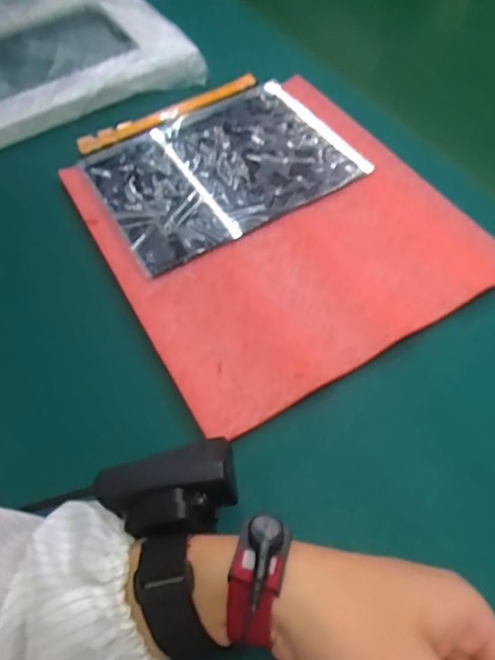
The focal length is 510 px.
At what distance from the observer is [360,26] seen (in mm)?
969

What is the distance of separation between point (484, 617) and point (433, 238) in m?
0.276

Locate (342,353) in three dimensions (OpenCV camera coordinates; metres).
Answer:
(0.067, 0.016, 0.355)

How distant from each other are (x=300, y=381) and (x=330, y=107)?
0.996 feet

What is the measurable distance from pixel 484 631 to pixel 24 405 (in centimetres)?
50.3

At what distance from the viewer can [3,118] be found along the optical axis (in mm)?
559

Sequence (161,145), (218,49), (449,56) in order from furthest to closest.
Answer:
(449,56)
(218,49)
(161,145)

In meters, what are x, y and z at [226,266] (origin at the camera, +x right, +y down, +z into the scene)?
(-0.016, -0.051, 0.404)

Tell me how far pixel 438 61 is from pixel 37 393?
101.2cm

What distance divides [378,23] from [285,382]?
0.914m

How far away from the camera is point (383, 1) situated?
949mm

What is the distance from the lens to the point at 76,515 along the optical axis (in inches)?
9.83

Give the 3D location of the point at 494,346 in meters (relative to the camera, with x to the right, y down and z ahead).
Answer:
(0.174, 0.012, 0.357)

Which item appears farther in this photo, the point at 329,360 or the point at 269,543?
the point at 329,360

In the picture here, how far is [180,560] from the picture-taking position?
23.0 cm

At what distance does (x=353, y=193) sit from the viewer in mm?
447

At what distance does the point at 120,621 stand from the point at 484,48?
120.4cm

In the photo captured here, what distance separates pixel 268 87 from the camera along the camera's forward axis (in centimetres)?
53.9

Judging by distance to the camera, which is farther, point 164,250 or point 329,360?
point 164,250

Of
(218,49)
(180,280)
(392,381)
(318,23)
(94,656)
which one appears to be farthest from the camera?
(318,23)

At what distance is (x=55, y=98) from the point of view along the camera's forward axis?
0.593m

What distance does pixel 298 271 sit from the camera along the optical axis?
40.1 cm

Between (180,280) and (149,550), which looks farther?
(180,280)
